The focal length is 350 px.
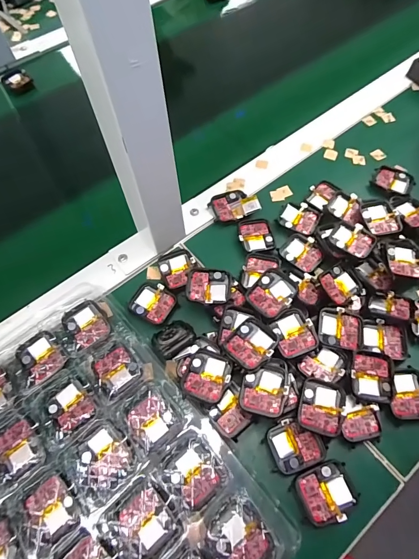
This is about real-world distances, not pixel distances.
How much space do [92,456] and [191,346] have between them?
11.8 centimetres

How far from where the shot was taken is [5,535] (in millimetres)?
254

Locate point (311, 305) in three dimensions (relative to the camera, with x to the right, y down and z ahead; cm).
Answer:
(9.6, 2.4, 32.5)

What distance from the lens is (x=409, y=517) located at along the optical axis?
33.16 inches

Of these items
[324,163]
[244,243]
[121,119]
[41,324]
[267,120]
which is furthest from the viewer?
[267,120]

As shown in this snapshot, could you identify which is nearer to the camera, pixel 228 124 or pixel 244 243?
pixel 244 243

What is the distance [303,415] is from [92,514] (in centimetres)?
18.0

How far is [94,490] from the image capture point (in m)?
0.268

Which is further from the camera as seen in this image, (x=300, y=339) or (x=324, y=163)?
(x=324, y=163)

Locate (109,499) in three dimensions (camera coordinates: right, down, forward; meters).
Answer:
(-0.077, 0.169, 0.265)

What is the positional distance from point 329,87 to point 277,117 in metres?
0.246

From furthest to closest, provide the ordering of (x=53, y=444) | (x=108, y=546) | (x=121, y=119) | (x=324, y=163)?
(x=324, y=163)
(x=53, y=444)
(x=108, y=546)
(x=121, y=119)

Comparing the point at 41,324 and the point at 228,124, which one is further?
the point at 228,124

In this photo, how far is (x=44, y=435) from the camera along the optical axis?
0.284 meters

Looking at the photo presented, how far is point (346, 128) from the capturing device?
18.22 inches

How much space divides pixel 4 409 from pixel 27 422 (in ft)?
0.077

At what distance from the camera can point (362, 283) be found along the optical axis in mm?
344

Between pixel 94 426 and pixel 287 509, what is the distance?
0.166m

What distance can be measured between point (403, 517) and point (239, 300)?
34.41 inches

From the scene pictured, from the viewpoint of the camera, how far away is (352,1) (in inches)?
61.85

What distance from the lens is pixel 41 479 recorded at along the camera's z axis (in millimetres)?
270

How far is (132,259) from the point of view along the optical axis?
1.234ft

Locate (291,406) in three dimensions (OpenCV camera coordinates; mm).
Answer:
(71, 110, 298)
